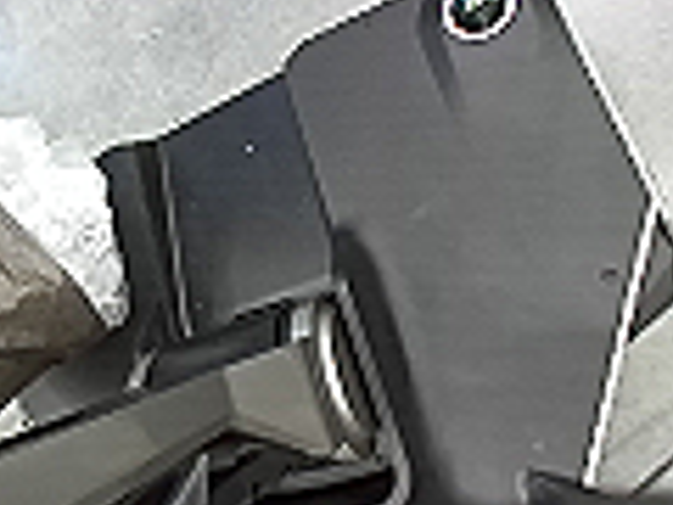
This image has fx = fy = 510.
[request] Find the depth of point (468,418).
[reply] 372 mm
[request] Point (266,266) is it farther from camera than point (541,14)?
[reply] yes
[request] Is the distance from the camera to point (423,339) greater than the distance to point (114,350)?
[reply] no
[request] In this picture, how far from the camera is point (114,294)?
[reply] 425 mm
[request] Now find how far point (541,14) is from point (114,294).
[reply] 408 mm
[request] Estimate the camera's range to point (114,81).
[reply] 847 mm
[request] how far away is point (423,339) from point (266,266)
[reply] 162 mm
